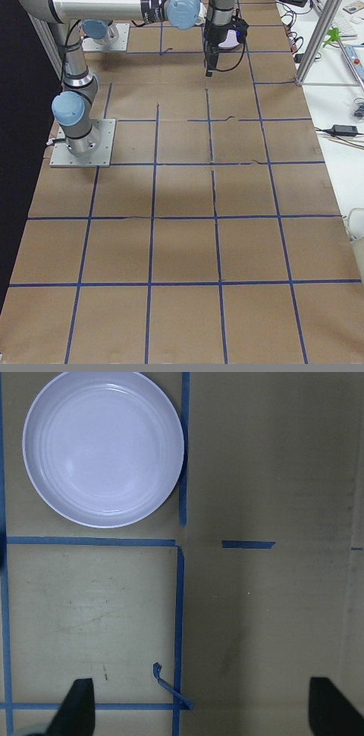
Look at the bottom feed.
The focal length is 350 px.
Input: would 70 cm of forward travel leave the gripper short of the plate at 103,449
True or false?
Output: False
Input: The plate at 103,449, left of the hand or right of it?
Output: left
